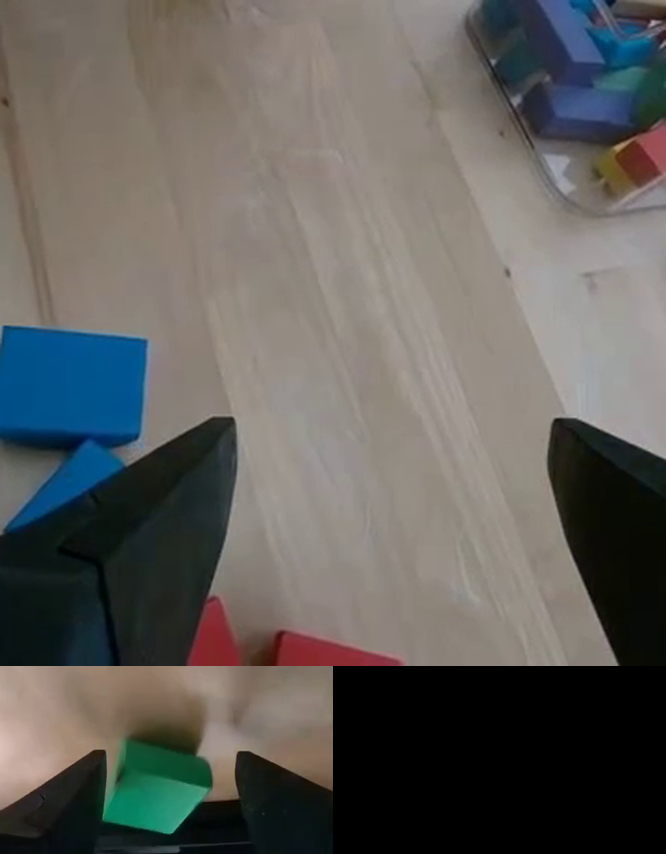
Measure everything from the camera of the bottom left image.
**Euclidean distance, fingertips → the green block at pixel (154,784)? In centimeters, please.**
It measures 0.8 cm.

